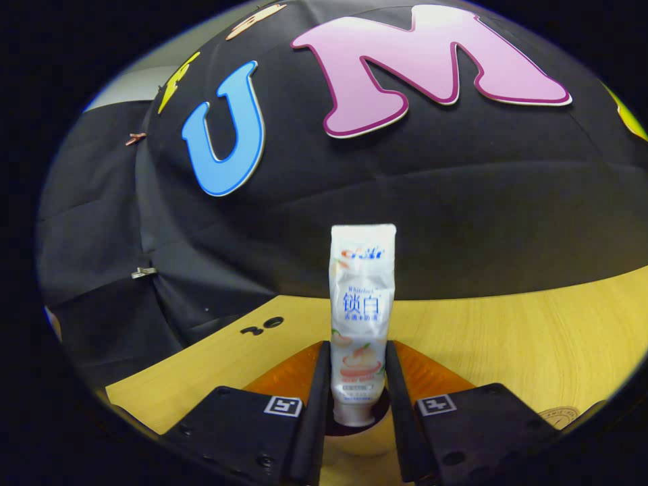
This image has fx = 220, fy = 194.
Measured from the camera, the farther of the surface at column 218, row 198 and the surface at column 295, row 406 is the surface at column 218, row 198.
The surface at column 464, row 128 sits 0.187 metres from the camera.
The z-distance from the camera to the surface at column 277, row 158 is 0.348 metres.
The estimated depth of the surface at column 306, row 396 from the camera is 0.075 metres.
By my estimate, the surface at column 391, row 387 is 0.079 metres from the camera.
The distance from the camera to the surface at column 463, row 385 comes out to 0.065 metres.
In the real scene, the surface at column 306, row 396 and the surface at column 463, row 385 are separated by 0.074 metres, point to point.
